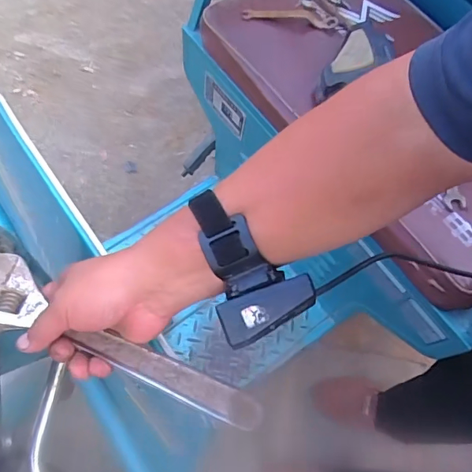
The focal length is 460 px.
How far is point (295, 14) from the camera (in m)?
0.74
